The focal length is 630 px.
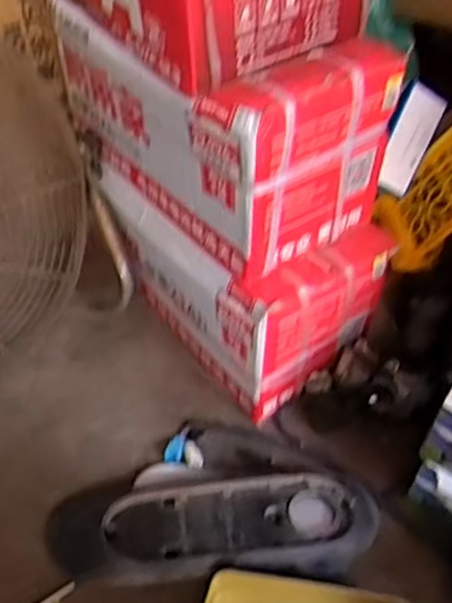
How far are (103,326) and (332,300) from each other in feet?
1.140

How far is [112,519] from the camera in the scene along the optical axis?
68.3cm

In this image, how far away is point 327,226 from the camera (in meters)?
0.738

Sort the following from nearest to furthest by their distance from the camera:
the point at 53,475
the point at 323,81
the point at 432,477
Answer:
the point at 323,81, the point at 432,477, the point at 53,475

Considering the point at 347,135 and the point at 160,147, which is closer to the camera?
the point at 347,135

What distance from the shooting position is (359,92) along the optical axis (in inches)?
24.75

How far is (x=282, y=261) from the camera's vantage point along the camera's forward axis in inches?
28.35

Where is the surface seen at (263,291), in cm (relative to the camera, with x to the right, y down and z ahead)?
(4.2, -1.0, 70.0)

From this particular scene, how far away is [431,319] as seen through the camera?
820 millimetres

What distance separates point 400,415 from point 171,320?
0.345 metres

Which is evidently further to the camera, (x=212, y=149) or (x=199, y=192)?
(x=199, y=192)

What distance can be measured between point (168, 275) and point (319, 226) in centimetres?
22.0

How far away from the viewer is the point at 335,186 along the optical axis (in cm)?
69.9

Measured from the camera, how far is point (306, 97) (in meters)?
0.593

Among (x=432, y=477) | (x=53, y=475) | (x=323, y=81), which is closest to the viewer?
(x=323, y=81)

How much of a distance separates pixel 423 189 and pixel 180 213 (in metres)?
0.318

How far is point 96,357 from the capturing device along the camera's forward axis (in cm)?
89.9

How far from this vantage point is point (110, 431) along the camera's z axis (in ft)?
2.622

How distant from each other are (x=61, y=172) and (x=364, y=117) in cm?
33.7

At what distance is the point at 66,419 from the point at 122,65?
0.447 metres

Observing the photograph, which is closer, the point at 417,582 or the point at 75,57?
the point at 417,582

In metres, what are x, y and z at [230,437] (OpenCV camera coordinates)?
(0.006, 0.175, 0.799)

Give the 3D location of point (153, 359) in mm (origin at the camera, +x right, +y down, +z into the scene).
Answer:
(-105, 83, 901)
